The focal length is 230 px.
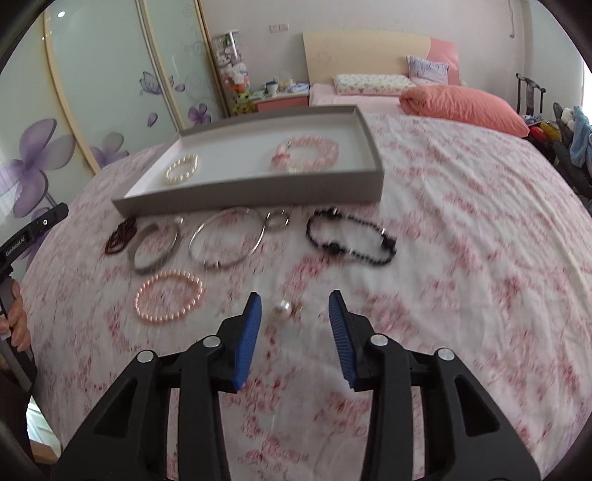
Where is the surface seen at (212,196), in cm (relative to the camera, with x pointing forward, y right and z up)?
(20.7, -7.9, 4.2)

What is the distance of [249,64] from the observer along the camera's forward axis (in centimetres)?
166.2

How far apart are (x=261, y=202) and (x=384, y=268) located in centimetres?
12.3

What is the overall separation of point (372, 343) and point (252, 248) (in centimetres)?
12.8

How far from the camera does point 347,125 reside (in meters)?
0.311

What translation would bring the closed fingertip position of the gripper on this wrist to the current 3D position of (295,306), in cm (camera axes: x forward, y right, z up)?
(1.3, -0.1, -0.6)

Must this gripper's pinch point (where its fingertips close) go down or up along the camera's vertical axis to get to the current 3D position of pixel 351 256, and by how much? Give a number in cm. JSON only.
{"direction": "up", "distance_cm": 2.5}

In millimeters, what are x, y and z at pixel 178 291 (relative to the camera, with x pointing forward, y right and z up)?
(162, -93, -41)

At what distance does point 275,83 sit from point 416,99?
1290 millimetres

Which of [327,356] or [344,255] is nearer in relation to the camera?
[327,356]

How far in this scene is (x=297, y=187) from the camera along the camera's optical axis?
7.43 inches

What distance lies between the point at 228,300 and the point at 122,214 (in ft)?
0.731

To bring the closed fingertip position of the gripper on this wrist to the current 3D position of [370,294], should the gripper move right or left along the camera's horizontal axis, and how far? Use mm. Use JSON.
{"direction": "right", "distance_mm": 47}

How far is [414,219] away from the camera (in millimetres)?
175

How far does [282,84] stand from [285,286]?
6.862ft

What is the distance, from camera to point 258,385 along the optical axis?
111mm

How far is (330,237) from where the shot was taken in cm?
17.7

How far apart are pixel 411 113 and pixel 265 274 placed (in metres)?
1.380

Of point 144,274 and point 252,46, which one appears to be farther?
point 252,46

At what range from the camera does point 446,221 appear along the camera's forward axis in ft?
0.547

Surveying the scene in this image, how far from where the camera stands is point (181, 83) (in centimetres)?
126.1

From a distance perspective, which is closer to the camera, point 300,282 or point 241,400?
point 241,400

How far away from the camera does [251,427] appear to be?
0.307 ft

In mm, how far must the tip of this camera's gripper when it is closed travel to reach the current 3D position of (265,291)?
33

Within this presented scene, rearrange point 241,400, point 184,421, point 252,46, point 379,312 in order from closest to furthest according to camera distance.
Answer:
point 184,421 → point 241,400 → point 379,312 → point 252,46

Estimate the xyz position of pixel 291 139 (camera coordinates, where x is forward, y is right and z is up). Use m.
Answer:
(0.281, -0.005, 0.132)

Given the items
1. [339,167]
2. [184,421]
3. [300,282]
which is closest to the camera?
[184,421]
